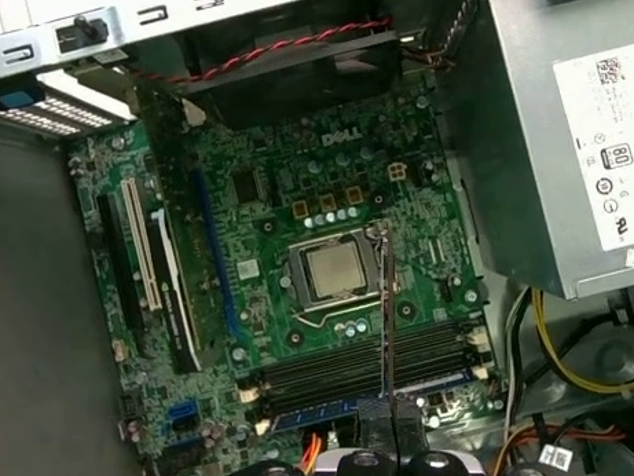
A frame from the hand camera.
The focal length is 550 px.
**depth from camera for the processor socket at (333,271)
Use cm.**
roughly 35.5 centimetres

**How far is the blue strip at (333,407) from where the picture was taken, in cm?**
roughly 34.6 centimetres

**Depth estimate for the surface at (587,363), please. Use cm.**
roughly 35.7 centimetres

**Order the surface at (381,59) and the surface at (351,235) by distance to the camera: which is closest?**
the surface at (381,59)

